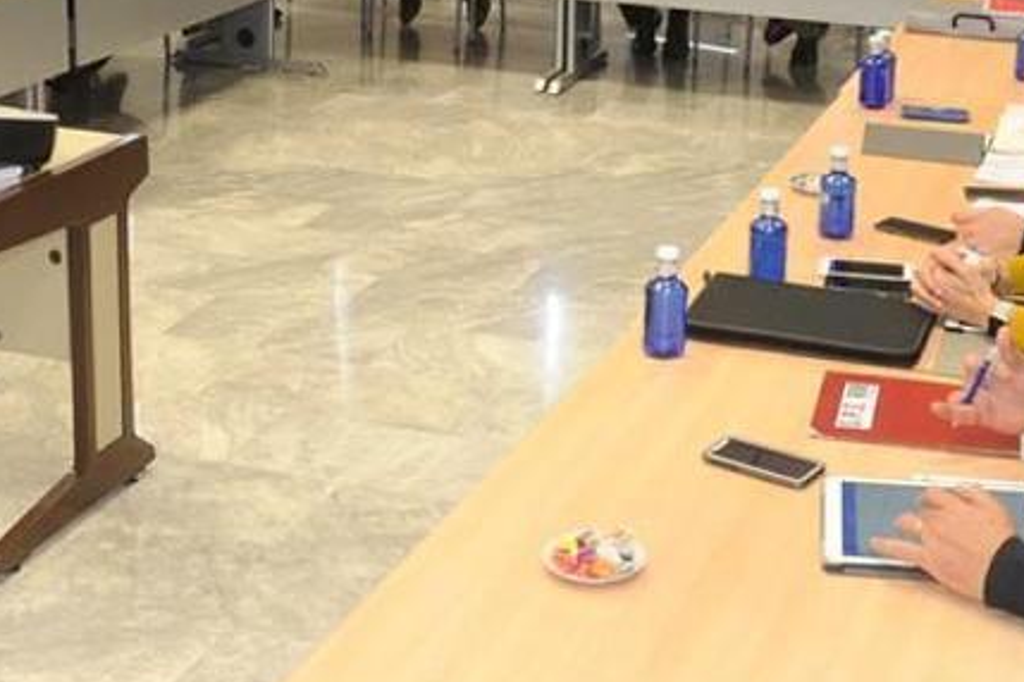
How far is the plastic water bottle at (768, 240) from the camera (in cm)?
327.3
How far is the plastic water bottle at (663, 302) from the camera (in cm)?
293.8
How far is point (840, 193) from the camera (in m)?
3.529
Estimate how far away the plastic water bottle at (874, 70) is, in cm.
448.8
